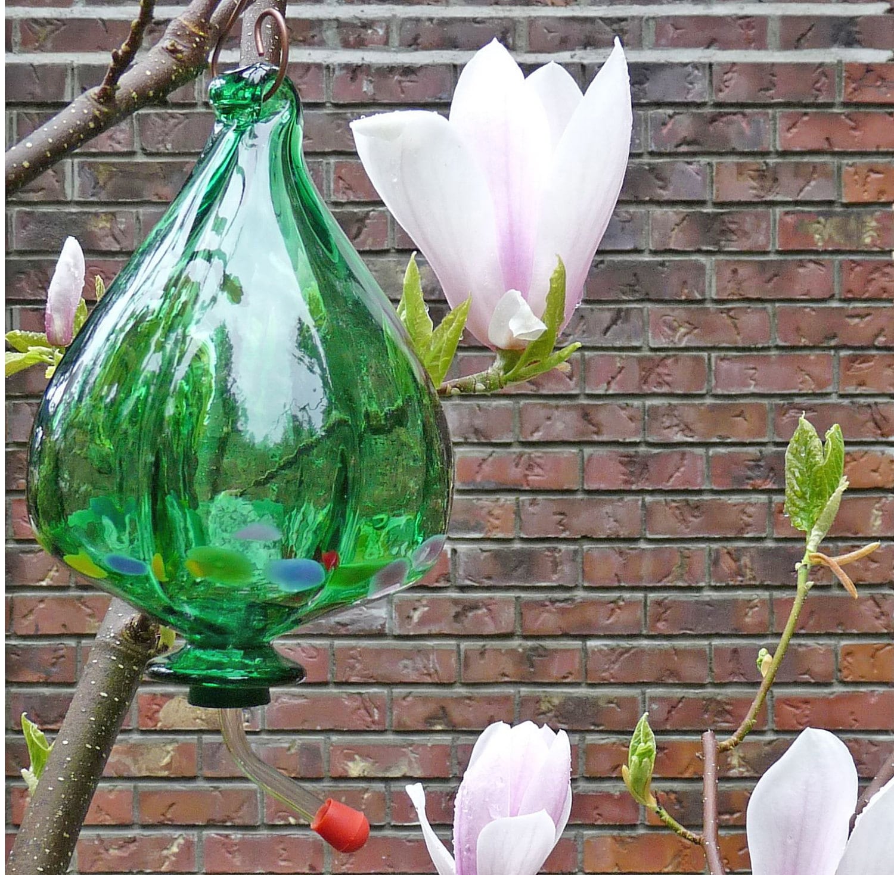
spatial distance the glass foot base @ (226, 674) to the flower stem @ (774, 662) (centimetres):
26
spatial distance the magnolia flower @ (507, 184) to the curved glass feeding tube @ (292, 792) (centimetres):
20
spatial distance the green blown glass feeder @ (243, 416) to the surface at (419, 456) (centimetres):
6
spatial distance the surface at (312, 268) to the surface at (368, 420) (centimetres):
5
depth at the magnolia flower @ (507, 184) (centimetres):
48
